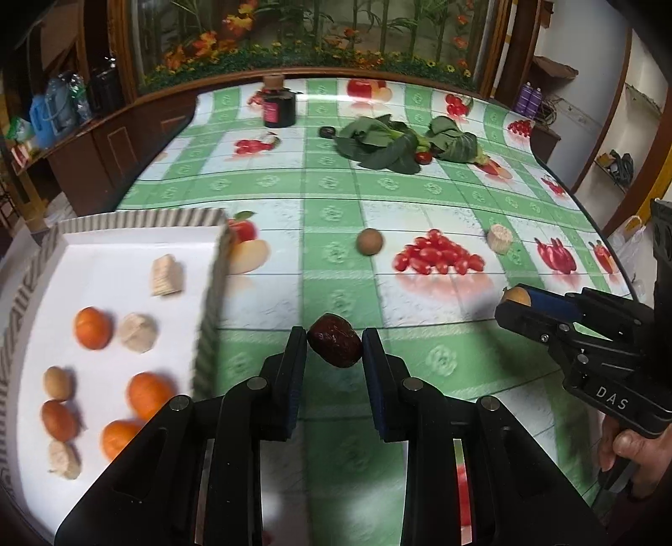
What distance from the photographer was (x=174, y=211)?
0.583 feet

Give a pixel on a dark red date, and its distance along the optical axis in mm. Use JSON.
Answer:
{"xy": [335, 340], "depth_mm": 114}

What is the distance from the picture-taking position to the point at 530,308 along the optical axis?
0.121 metres

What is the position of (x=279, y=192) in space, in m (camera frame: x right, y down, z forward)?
(-0.056, -0.085, 0.256)

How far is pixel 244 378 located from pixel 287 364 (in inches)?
2.96

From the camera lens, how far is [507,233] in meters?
0.221

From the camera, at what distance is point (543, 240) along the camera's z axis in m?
0.256

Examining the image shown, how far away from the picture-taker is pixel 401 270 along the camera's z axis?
206 mm

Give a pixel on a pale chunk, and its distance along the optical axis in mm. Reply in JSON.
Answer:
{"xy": [500, 238], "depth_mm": 216}

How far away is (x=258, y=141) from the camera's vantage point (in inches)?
13.13

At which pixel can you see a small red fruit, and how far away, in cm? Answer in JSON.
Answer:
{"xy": [423, 158], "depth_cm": 31.3}

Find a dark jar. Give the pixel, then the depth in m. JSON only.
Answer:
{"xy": [279, 107], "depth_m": 0.338}

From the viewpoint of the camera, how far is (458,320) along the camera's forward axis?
182 millimetres

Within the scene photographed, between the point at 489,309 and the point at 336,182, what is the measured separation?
201 millimetres

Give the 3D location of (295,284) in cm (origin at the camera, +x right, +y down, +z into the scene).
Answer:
(-2.9, 0.7, 19.2)

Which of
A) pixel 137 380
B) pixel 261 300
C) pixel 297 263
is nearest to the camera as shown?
pixel 137 380

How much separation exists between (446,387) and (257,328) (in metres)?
0.134

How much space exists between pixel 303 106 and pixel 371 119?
0.198 meters

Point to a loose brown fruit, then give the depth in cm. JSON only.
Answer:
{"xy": [370, 242], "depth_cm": 20.1}

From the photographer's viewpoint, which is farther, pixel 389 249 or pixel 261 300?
pixel 389 249

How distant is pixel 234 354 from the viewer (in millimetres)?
155

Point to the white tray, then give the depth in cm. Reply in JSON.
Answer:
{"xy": [126, 261], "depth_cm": 18.1}

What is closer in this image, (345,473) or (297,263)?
(345,473)
